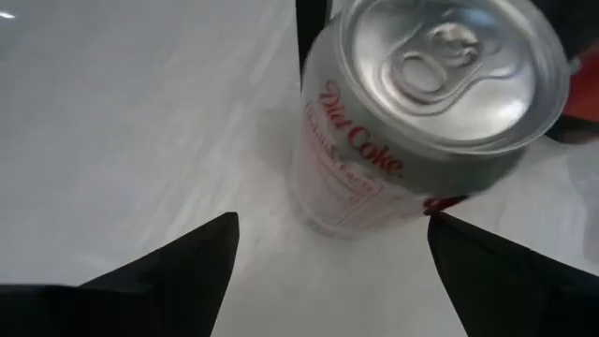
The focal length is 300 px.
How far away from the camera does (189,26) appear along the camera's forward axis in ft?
0.71

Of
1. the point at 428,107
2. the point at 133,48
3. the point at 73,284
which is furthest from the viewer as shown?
the point at 133,48

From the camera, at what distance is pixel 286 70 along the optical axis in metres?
0.21

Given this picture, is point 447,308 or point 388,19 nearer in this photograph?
point 388,19

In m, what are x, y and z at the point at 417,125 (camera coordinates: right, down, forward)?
(0.027, -0.011, 0.071)

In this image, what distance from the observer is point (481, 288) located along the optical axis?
77mm

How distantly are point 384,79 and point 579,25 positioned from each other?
91mm

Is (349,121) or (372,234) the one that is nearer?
(349,121)

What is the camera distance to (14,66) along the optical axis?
7.66 inches

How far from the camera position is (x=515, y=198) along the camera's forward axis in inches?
7.63

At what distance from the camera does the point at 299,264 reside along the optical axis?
0.17 m

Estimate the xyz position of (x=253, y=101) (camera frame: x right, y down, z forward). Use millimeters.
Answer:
(-32, -46, 200)

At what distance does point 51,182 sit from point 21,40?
0.11 m

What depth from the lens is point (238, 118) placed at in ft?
0.64

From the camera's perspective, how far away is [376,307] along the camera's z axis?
0.548ft

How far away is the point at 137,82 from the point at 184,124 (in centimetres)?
4.6
